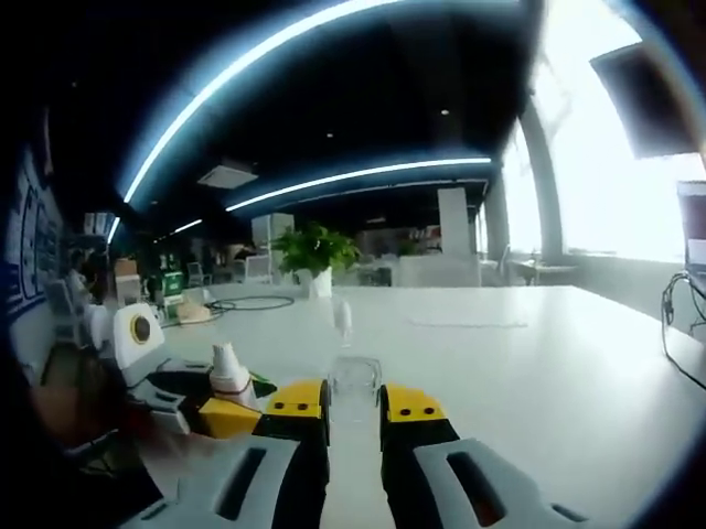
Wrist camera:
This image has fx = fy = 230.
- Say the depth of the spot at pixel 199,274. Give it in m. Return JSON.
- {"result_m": 4.40}
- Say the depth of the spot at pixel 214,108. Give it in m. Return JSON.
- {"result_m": 1.81}
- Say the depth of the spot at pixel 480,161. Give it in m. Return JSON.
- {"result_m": 3.48}
